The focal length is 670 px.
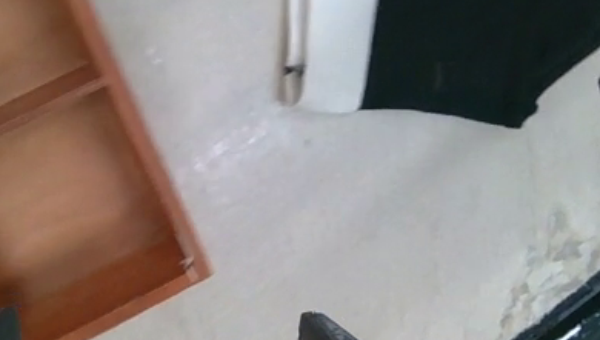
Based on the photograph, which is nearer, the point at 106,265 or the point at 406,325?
the point at 106,265

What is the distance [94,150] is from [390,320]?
191 millimetres

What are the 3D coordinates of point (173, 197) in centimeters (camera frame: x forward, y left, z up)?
(24.8, 4.9, -1.0)

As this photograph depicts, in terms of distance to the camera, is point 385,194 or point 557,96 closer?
point 385,194

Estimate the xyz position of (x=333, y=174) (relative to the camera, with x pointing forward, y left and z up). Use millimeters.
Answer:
(333, -15, -3)

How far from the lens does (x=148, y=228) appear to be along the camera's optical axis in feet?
0.965

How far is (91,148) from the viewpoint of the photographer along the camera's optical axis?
275 mm

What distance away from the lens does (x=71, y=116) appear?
10.58 inches

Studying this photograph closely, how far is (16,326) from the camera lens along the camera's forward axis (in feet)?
0.437

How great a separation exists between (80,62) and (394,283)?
203 millimetres

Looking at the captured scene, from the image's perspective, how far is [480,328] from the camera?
0.402m

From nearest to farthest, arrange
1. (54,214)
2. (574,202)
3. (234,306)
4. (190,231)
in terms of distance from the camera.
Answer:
1. (190,231)
2. (54,214)
3. (234,306)
4. (574,202)

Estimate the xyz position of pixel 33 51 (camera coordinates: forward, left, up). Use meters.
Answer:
(0.255, 0.107, 0.048)

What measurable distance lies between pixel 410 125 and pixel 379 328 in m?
0.112

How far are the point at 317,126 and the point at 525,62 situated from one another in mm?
114

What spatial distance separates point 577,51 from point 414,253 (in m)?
0.133

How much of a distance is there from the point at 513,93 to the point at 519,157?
0.125ft

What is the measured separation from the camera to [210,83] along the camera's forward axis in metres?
0.294

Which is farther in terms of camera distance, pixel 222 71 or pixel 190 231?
pixel 222 71

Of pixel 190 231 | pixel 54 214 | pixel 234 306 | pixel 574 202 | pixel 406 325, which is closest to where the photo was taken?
pixel 190 231

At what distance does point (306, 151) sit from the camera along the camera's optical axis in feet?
1.062

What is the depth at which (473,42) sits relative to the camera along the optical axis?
1.120 ft

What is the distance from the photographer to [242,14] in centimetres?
29.3
